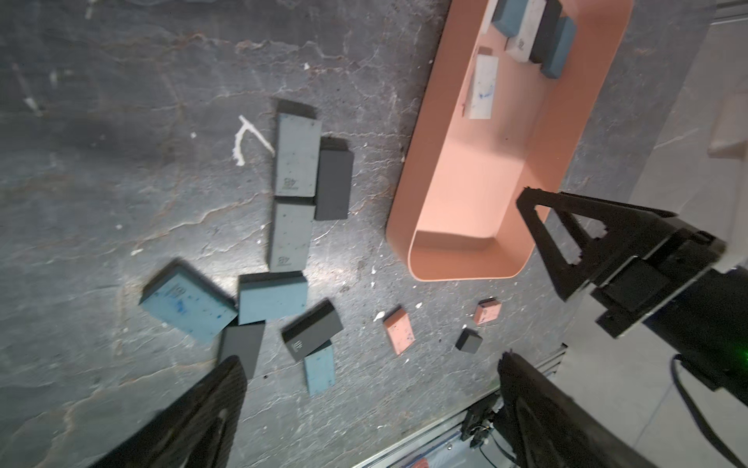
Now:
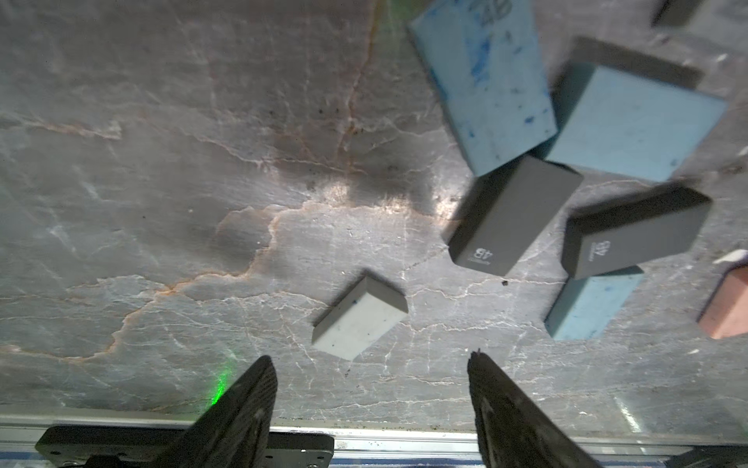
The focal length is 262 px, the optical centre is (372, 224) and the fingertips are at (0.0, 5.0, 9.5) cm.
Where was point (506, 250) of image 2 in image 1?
[247, 364]
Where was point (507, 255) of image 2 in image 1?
[249, 366]
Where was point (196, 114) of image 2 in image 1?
out of view
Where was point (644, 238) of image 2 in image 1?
[316, 332]
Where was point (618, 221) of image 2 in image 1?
[300, 330]
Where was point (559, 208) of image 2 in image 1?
[260, 338]
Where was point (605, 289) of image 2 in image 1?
[317, 359]
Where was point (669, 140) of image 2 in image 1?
[294, 299]
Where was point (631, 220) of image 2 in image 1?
[304, 328]
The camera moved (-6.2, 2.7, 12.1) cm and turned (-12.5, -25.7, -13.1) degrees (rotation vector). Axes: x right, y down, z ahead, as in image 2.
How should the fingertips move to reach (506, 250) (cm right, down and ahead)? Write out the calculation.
Match in image 1: (247, 364)
Lens distortion: small
With the camera's turn undone = (247, 364) rotated by (12.5, 25.7, 13.1) degrees = (359, 273)
Parallax in x = 359 − 506 = -147 px
Pixels from centre = 359 − 372 = -13 px
Depth = (focal length × move right − pixels from centre × move ahead) / parallax = (262 × (-6.2) − (-13) × 12.1) / (-147) = (-1624.4 − (-157.3)) / (-147) = -1467.1 / (-147) = 10.0 cm
Right of the camera = (x − centre x) × depth / focal length = (506 − 372) × 10.0 / 262 = 5.1 cm
Down from the camera = (y − centre y) × depth / focal length = (250 − 224) × 10.0 / 262 = 1.0 cm
From the fingertips = (right, down, depth) − fingertips = (5.1, 1.0, 10.0) − (0.0, 5.0, 9.5) = (5.1, -4.0, 0.5) cm
Between the fingers? no
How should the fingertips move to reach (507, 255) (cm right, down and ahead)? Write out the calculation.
Match in image 1: (249, 366)
Lens distortion: small
With the camera's turn undone = (249, 366) rotated by (12.5, 25.7, 13.1) degrees = (361, 275)
Parallax in x = 361 − 507 = -146 px
Pixels from centre = 361 − 372 = -11 px
Depth = (focal length × move right − pixels from centre × move ahead) / parallax = (262 × (-6.2) − (-11) × 12.1) / (-146) = (-1624.4 − (-133.1)) / (-146) = -1491.3 / (-146) = 10.2 cm
Right of the camera = (x − centre x) × depth / focal length = (507 − 372) × 10.2 / 262 = 5.3 cm
Down from the camera = (y − centre y) × depth / focal length = (255 − 224) × 10.2 / 262 = 1.2 cm
From the fingertips = (right, down, depth) − fingertips = (5.3, 1.2, 10.2) − (0.0, 5.0, 9.5) = (5.3, -3.8, 0.7) cm
Between the fingers? no
